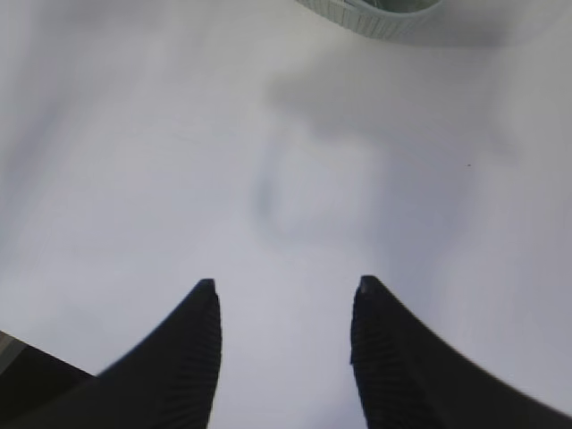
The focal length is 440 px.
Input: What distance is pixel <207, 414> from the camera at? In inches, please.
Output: 4.1 inches
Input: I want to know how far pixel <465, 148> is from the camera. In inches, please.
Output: 13.1 inches
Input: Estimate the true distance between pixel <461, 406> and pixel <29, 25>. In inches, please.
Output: 16.2 inches
